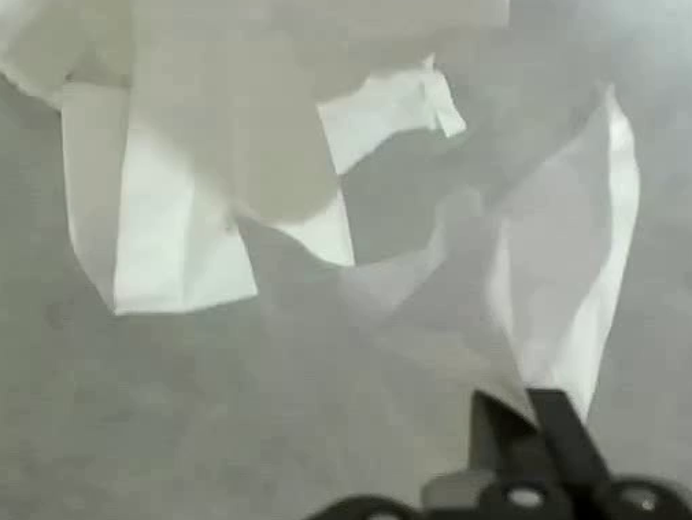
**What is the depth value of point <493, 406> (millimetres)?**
159 mm

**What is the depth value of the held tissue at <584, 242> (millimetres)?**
181 mm

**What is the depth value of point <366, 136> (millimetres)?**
454 mm

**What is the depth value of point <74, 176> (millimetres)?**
359 mm

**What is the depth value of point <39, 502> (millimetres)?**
611 mm

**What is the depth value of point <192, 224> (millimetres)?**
345 mm

